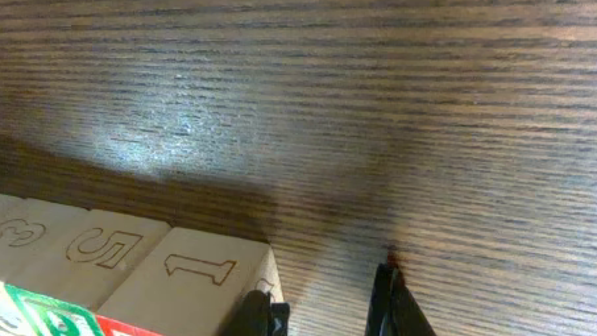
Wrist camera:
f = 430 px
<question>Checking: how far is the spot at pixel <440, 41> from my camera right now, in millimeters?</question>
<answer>66</answer>
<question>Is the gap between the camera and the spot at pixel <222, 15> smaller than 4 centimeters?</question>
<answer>no</answer>
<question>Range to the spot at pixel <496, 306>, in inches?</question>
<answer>3.5</answer>
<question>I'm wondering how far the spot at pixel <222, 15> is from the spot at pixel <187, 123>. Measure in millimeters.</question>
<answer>27</answer>
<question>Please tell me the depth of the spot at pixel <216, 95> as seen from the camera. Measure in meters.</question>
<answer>0.088</answer>
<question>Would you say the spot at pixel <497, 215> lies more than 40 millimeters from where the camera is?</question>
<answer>yes</answer>
